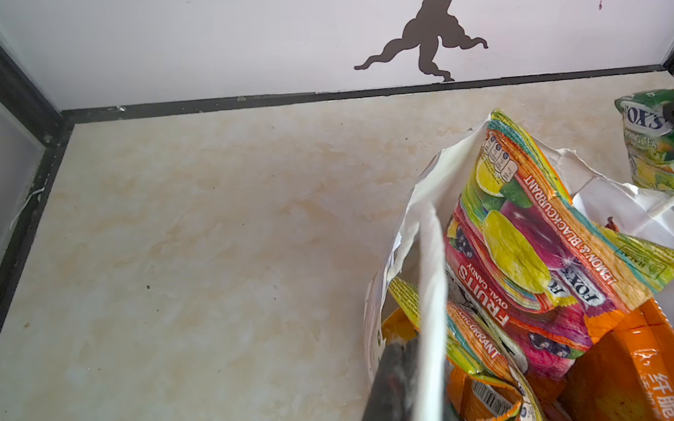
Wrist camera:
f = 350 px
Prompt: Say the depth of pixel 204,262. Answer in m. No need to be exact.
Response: about 0.46 m

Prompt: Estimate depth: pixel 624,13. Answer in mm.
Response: about 557 mm

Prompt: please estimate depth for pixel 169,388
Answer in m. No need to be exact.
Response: about 0.40 m

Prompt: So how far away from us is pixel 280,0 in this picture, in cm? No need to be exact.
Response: about 49 cm

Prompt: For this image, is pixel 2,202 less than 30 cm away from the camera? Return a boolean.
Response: false

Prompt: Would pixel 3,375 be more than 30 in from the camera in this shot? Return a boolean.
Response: false

